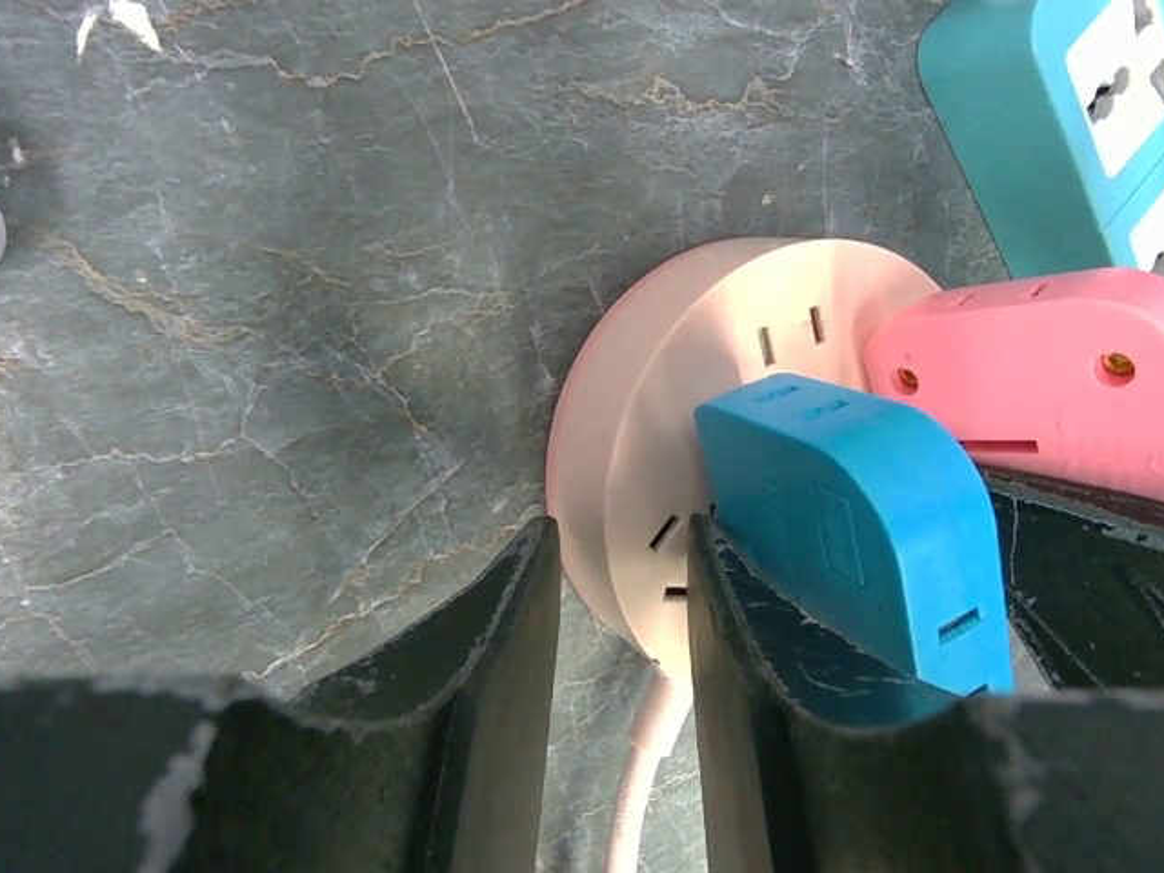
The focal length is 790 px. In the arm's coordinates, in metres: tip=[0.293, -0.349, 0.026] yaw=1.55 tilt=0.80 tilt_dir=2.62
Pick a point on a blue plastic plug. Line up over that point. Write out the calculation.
Blue plastic plug: at (850, 490)
Where the gripper would land: (618, 537)
Gap right in the image ~ 0.006 m
Gap up in the image ~ 0.022 m
Image right, in the arm's axes = (cos(yaw), sin(yaw)) = (cos(1.55), sin(1.55)) = (0.021, 1.000)
Image up, in the arm's axes = (-sin(yaw), cos(yaw)) = (-1.000, 0.021)
Move = gap right * image right + gap up * image up = 0.006 * (0.021, 1.000) + 0.022 * (-1.000, 0.021) = (-0.022, 0.006) m
Target = tip + move = (0.293, -0.349) + (-0.022, 0.006) = (0.271, -0.343) m
Distance to move = sqrt((-0.022)**2 + 0.006**2) = 0.023 m
Lined up already (within 0.02 m)? 0.023 >= 0.02, so no
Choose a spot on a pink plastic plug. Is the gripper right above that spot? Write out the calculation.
Pink plastic plug: at (1057, 364)
Where the gripper would land: (618, 537)
Gap right in the image ~ 0.057 m
Gap up in the image ~ 0.034 m
Image right, in the arm's axes = (cos(yaw), sin(yaw)) = (cos(1.55), sin(1.55)) = (0.021, 1.000)
Image up, in the arm's axes = (-sin(yaw), cos(yaw)) = (-1.000, 0.021)
Move = gap right * image right + gap up * image up = 0.057 * (0.021, 1.000) + 0.034 * (-1.000, 0.021) = (-0.033, 0.058) m
Target = tip + move = (0.293, -0.349) + (-0.033, 0.058) = (0.260, -0.291) m
Distance to move = sqrt((-0.033)**2 + 0.058**2) = 0.067 m
Lined up (within 0.02 m)? 0.067 >= 0.02, so no
